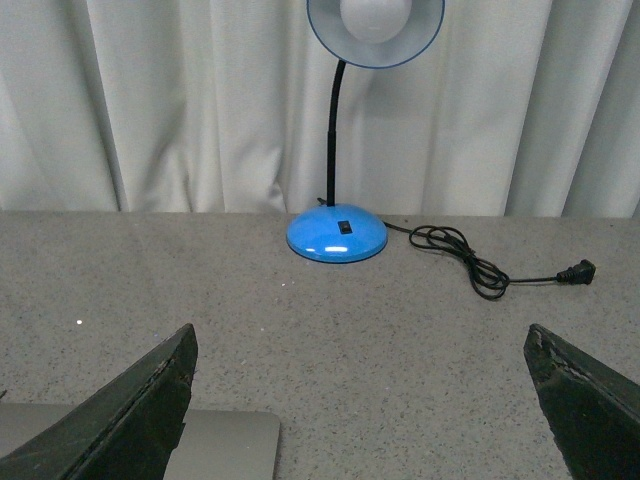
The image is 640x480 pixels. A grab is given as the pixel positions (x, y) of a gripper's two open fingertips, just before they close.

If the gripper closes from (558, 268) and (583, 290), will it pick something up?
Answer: Yes

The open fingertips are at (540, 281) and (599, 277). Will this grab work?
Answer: Yes

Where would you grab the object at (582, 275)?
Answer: [[558, 264], [589, 292]]

